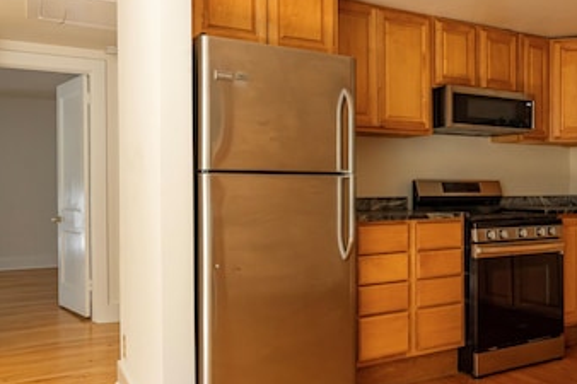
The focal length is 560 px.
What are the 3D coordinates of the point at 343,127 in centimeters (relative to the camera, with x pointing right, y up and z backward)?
(27, 31, -262)

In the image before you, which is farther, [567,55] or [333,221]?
[567,55]

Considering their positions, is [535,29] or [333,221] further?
[535,29]

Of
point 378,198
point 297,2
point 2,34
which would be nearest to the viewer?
point 297,2

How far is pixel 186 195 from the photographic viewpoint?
2328 mm

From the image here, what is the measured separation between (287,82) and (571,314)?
2.52 meters

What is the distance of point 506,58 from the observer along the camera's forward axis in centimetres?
374

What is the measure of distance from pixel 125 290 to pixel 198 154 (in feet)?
3.91

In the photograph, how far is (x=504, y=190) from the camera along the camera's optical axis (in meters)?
4.10

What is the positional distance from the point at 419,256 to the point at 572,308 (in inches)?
52.6

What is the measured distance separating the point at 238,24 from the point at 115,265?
2900 millimetres

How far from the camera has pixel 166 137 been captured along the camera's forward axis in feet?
7.55

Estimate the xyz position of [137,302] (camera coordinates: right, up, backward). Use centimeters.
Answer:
(-71, -53, -284)

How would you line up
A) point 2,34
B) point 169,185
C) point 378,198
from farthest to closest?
point 2,34, point 378,198, point 169,185

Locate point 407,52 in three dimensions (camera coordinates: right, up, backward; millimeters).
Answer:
(740, 871, -3395)

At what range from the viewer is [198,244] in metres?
2.39

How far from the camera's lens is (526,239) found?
3.23 meters

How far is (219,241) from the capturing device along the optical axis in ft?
7.75

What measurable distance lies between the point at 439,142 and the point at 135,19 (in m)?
2.15

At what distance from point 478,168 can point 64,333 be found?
3.39 meters

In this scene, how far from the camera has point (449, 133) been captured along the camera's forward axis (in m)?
3.87

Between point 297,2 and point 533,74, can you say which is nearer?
point 297,2

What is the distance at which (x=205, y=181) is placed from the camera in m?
2.35
